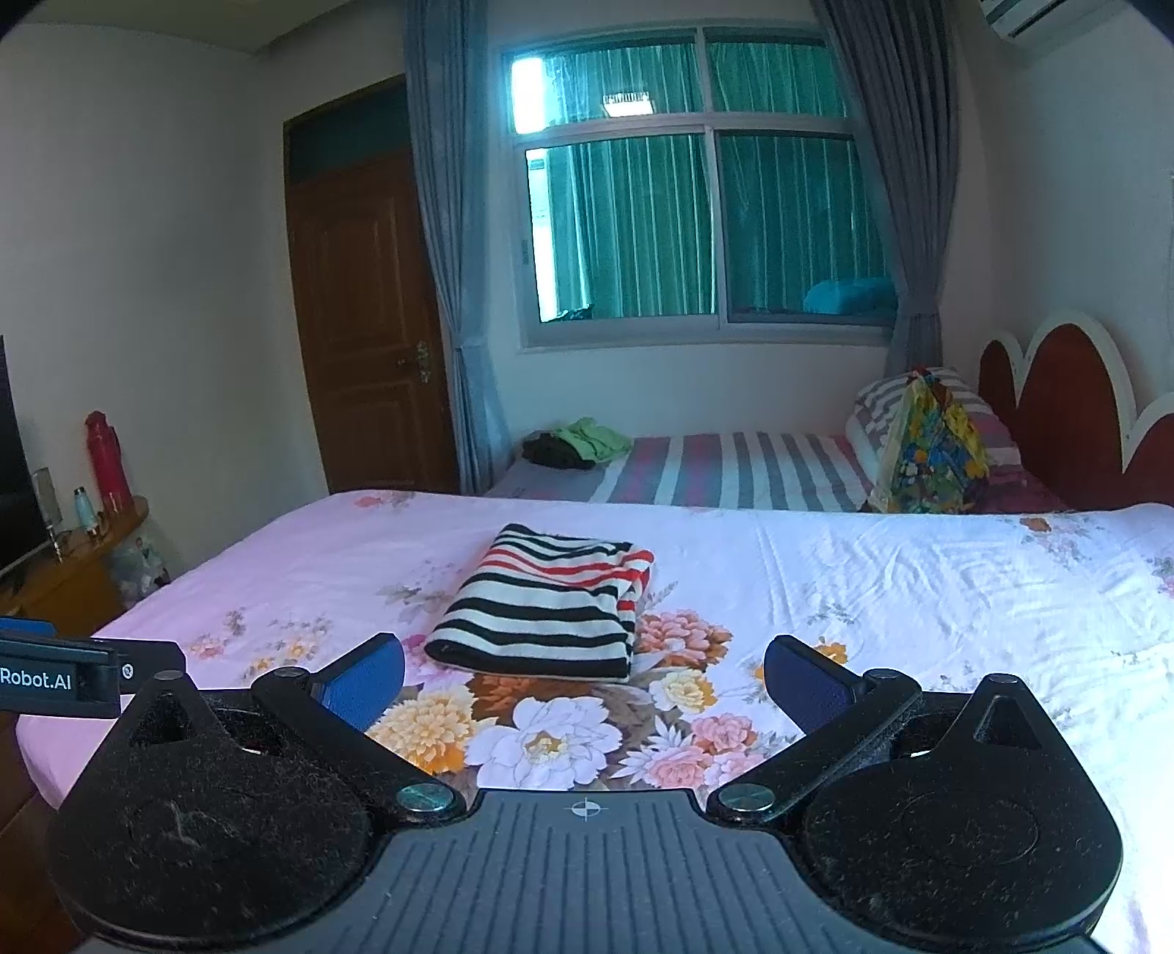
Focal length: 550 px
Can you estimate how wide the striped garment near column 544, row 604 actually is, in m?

My estimate is 0.216 m.

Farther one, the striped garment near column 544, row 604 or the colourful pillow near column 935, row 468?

The farther one is the colourful pillow.

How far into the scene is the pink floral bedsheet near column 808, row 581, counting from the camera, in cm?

I'd estimate 69.9 cm.

